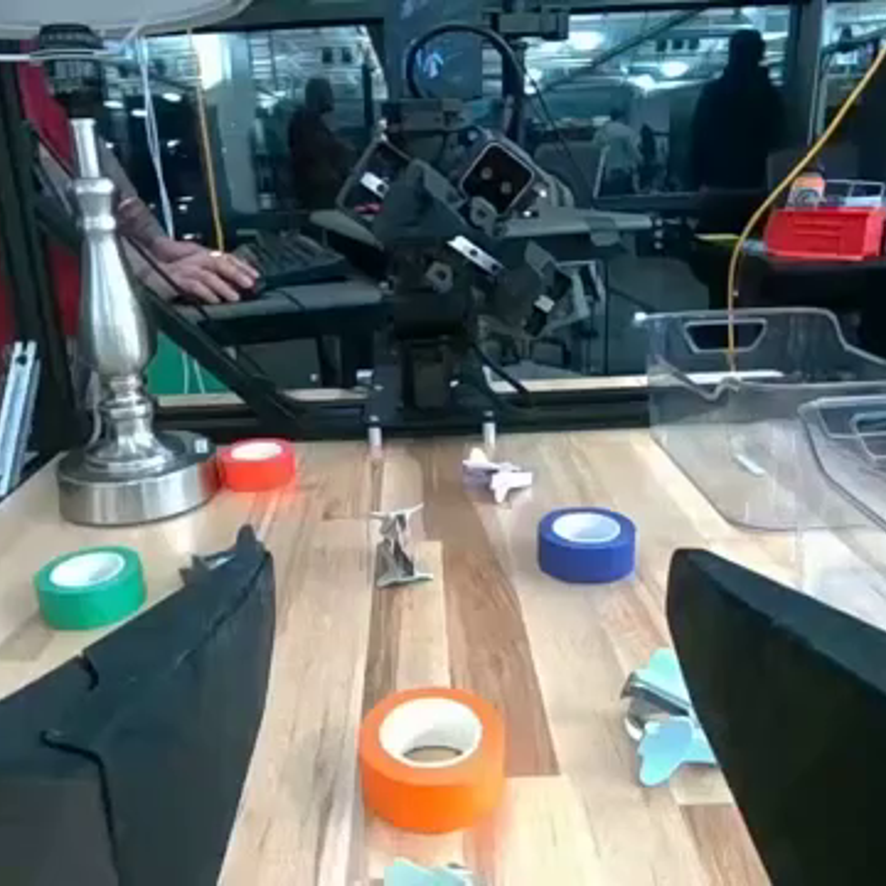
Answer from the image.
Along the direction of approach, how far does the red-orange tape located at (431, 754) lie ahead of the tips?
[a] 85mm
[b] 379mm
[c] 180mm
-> c
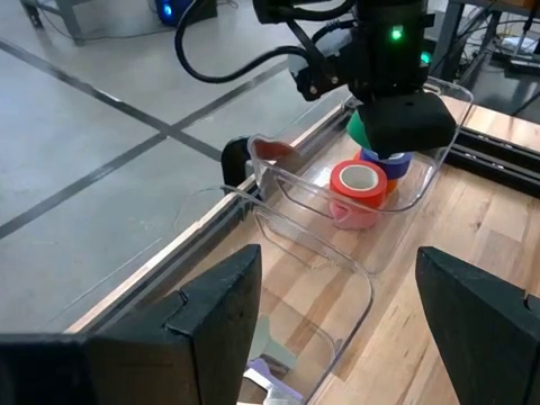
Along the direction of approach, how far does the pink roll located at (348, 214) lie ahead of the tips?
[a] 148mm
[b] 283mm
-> b
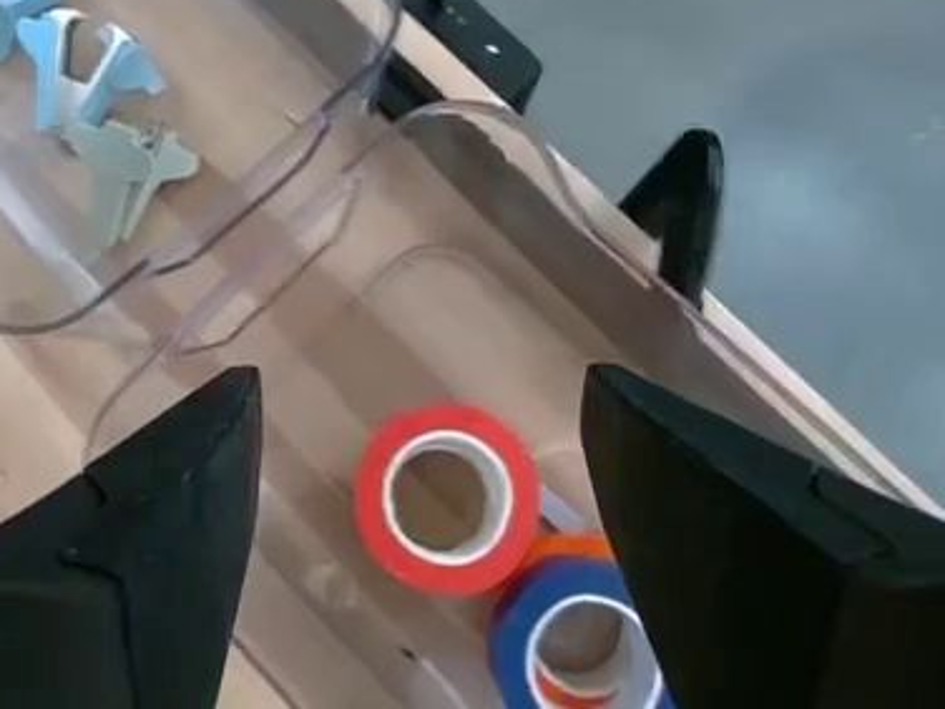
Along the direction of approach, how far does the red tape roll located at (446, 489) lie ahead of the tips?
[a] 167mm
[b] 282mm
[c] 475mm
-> a
